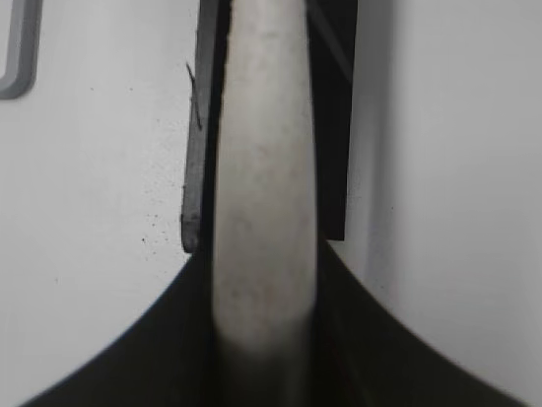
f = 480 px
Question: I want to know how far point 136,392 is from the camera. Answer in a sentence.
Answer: Point 136,392 has a depth from the camera of 2.4 in.

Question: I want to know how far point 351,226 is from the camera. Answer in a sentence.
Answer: Point 351,226 has a depth from the camera of 9.2 in.

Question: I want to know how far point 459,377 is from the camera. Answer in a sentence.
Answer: Point 459,377 has a depth from the camera of 2.6 in.

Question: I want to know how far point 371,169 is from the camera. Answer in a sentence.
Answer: Point 371,169 has a depth from the camera of 9.1 in.

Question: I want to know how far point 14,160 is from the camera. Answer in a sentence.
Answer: Point 14,160 has a depth from the camera of 9.8 in.

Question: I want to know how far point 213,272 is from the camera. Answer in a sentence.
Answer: Point 213,272 has a depth from the camera of 3.5 in.

